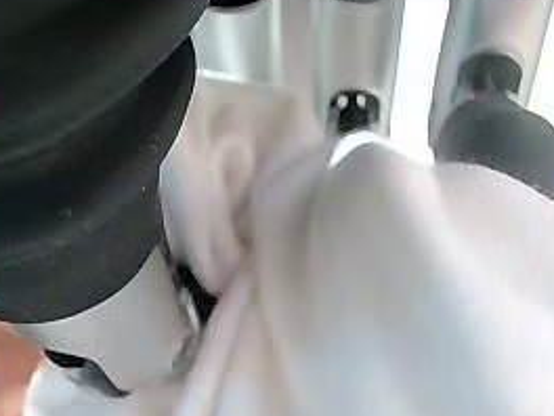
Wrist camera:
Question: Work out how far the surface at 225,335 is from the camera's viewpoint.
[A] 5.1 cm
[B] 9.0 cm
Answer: [B] 9.0 cm

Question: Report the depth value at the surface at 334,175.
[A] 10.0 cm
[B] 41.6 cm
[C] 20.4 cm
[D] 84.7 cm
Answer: [A] 10.0 cm

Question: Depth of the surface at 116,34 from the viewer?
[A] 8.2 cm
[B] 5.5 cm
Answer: [B] 5.5 cm

